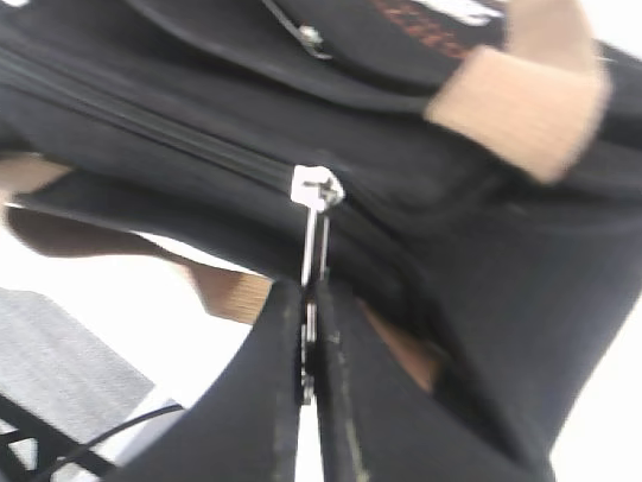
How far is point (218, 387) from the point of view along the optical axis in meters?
0.08

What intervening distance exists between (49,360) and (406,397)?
60.86 inches

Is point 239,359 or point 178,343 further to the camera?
point 178,343

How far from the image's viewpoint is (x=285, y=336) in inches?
3.71

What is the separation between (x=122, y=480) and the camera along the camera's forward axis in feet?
0.20

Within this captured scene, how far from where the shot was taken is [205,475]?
6.2cm

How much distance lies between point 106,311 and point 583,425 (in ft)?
1.00

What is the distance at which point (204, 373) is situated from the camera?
1.279 feet

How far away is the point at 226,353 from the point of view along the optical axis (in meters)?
0.38

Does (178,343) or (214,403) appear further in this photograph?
(178,343)

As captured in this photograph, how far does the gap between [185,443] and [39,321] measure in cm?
153.2

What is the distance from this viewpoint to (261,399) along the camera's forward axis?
0.08 m

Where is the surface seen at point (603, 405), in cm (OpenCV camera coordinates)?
(13.6, 7.9, 28.8)

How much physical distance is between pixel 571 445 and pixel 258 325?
257 millimetres

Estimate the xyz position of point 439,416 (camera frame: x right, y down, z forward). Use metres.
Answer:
(0.015, 0.022, 0.075)

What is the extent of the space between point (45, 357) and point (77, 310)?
1.17 metres

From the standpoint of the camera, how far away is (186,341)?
390 millimetres

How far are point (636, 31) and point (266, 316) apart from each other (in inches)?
9.20

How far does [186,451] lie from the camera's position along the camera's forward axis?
2.63 inches

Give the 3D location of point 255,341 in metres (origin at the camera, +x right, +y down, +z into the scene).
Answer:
(-0.010, 0.016, 0.094)
